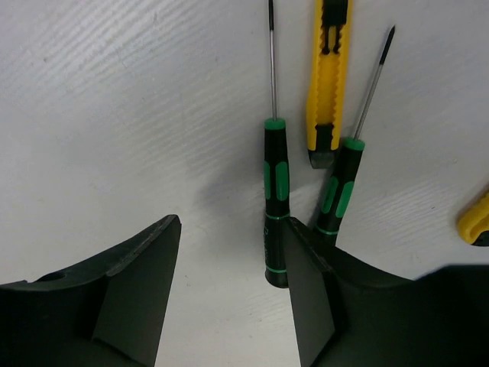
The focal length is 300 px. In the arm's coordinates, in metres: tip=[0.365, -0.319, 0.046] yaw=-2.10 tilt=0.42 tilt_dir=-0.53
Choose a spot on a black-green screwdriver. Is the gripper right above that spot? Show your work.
Black-green screwdriver: pixel (276, 172)
Spot straight below the gripper: (231, 204)
Error right in the picture ≈ 0.022 m
Error up in the picture ≈ 0.024 m
Picture right, in the arm's axes = (cos(yaw), sin(yaw)) = (cos(-2.10), sin(-2.10)) = (-0.505, -0.863)
Picture up, in the arm's axes = (-sin(yaw), cos(yaw)) = (0.863, -0.505)
Move = error right × picture right + error up × picture up = 0.022 × (-0.505, -0.863) + 0.024 × (0.863, -0.505) = (0.010, -0.031) m
Goal = tip + move = (0.365, -0.319) + (0.010, -0.031) = (0.375, -0.350) m
Length of the move = √(0.010² + (-0.031)²) = 0.033 m
Lined up (within 0.02 m)? 0.033 ≥ 0.02, so no
